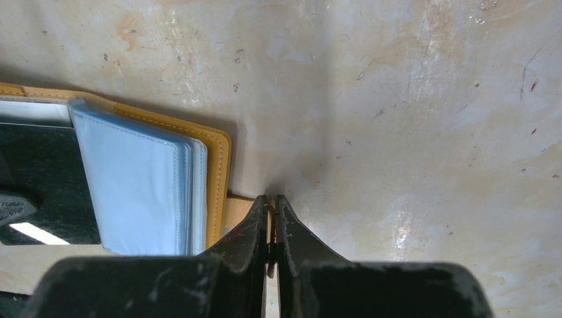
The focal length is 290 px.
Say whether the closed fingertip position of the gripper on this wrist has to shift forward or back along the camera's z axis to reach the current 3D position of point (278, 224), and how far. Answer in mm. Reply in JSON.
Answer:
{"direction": "back", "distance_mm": 45}

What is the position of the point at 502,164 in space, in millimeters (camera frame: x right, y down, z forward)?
(93, 2, 120)

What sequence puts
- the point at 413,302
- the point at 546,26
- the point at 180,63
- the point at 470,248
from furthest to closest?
the point at 470,248
the point at 180,63
the point at 546,26
the point at 413,302

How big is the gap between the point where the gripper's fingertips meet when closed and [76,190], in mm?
110

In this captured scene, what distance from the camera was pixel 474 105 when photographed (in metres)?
0.11

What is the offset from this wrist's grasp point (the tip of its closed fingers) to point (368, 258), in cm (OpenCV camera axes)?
(5.3, 3.4, 1.1)

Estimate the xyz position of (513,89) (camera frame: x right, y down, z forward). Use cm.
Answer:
(8.6, -2.6, 10.5)

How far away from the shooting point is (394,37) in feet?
0.34

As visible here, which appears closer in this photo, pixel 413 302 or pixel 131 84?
pixel 413 302

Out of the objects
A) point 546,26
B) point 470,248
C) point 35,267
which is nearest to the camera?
point 546,26

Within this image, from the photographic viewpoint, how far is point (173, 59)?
4.80 inches

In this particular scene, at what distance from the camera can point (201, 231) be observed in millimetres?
151

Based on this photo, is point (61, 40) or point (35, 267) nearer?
point (61, 40)

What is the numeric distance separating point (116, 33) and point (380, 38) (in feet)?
0.35

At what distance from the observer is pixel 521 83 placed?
0.10 meters

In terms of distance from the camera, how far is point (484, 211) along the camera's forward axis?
133 millimetres

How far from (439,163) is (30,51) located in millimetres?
193

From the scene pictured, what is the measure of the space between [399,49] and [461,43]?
2.1cm

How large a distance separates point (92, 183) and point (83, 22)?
7.8 centimetres

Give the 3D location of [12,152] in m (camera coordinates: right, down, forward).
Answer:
(-0.136, -0.004, 0.144)

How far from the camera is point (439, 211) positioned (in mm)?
137

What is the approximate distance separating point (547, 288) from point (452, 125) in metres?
0.11

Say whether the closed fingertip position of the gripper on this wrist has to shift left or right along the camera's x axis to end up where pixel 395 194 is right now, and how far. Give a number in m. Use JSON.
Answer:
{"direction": "right", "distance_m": 0.058}

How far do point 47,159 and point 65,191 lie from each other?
2.0 cm

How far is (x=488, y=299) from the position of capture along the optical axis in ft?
0.53

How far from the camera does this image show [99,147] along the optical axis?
0.14 meters
